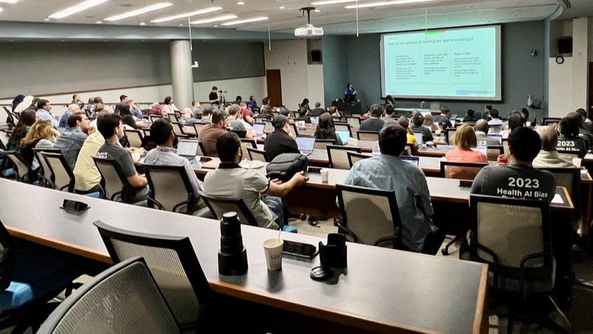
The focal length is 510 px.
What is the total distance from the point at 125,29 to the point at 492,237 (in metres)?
12.3

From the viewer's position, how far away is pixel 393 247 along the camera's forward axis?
298cm

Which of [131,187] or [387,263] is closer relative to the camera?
[387,263]

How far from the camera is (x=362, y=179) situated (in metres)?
3.19

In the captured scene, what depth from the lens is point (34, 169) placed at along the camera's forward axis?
5.31m

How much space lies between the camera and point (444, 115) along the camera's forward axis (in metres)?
10.8

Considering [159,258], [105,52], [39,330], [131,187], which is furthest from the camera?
[105,52]

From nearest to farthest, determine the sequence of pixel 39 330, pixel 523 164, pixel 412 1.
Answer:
pixel 39 330 < pixel 523 164 < pixel 412 1

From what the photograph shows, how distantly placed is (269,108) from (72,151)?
7092 mm

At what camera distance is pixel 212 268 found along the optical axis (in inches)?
80.2

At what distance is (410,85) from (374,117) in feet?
31.3

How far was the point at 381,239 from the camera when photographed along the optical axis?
2948 mm

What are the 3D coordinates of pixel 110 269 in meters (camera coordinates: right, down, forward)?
(-0.51, 0.28, 1.38)

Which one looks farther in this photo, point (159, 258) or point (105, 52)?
point (105, 52)

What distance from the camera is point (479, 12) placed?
12.2 metres

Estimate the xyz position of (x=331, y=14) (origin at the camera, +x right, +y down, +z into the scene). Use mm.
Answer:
(816, -3566, 11921)

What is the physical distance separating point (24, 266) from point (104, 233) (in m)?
1.48

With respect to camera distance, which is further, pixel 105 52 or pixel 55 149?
pixel 105 52

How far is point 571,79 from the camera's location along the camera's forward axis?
12408mm

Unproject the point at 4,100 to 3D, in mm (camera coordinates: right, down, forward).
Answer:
(-7490, -1713, 12908)

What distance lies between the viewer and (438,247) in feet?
11.0

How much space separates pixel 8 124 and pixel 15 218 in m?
8.40

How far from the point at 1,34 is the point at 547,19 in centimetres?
1306
